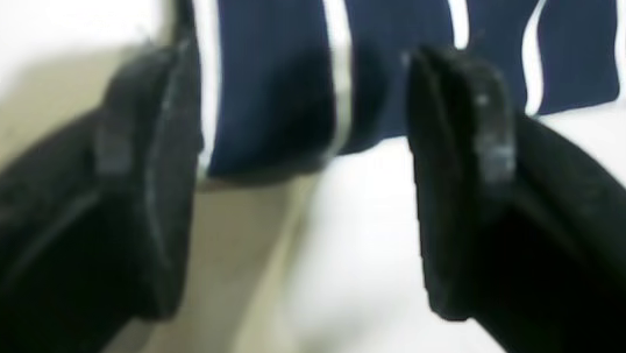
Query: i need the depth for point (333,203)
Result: 145 millimeters
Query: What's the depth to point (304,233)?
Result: 144 millimeters
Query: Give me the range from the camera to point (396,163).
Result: 148 millimeters
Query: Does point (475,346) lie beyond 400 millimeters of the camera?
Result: no
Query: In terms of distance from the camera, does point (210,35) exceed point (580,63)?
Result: no
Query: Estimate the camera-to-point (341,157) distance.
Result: 143 millimeters
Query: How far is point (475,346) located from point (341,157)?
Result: 66 millimeters
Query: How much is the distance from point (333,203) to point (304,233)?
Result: 9 millimeters
